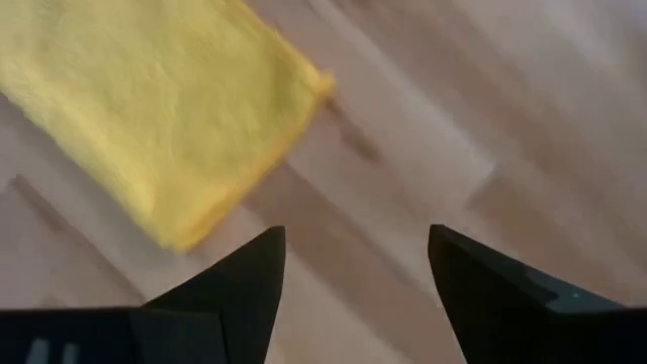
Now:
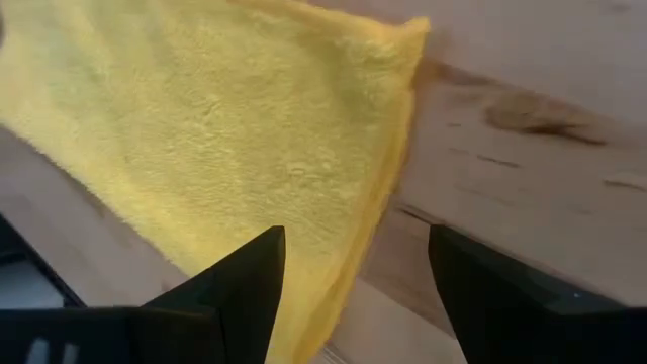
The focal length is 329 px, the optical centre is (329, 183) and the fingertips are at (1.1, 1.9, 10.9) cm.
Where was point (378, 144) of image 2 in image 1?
[287, 126]
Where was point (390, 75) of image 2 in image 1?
[309, 96]
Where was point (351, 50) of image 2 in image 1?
[294, 74]
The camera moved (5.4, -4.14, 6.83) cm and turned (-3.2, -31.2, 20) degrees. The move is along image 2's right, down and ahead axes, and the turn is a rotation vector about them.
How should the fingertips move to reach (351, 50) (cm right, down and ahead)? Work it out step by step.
Match in image 1: (294, 74)
Lens distortion: small
Corrected for the turn = (294, 74) rotated by (3.2, 31.2, -20) degrees = (436, 33)
Disparity in x = 436 − 351 = 85 px
Pixels from centre = 436 − 329 = 107 px
Depth = (focal length × move right − pixels from centre × move ahead) / disparity = (329 × 5.4 − 107 × 6.83) / 85 = (1776.6 − 730.81) / 85 = 1045.79 / 85 = 12.3 cm
Right of the camera = (x − centre x) × depth / focal length = (351 − 329) × 12.3 / 329 = 0.8 cm
Down from the camera = (y − centre y) × depth / focal length = (50 − 183) × 12.3 / 329 = -5.0 cm
Offset = (right, down, depth) − fingertips = (0.8, -5.0, 12.3) − (1.1, 1.9, 10.9) = (-0.3, -6.9, 1.4) cm
Would closing now pinch that exact spot? no
